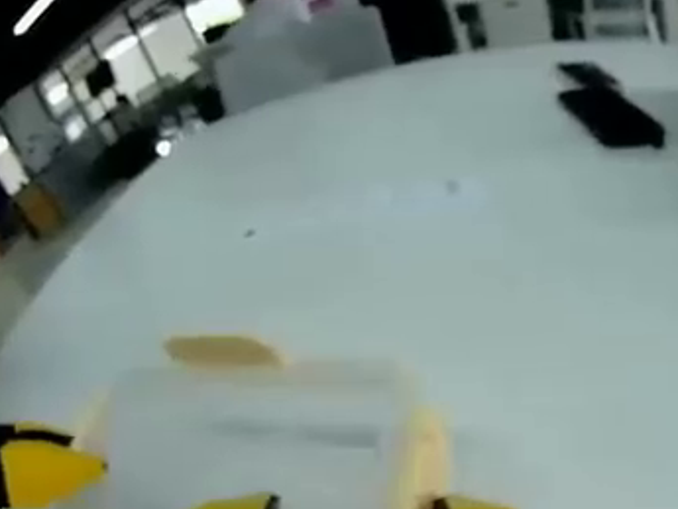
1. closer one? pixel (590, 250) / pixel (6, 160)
Pixel (590, 250).
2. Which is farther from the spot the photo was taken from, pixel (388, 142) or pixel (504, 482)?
Pixel (388, 142).
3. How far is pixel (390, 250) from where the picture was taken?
Roughly 32.6 cm.
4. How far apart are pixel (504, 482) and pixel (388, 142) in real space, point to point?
Roughly 41.7 cm.
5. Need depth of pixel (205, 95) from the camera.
Roughly 424.3 cm.
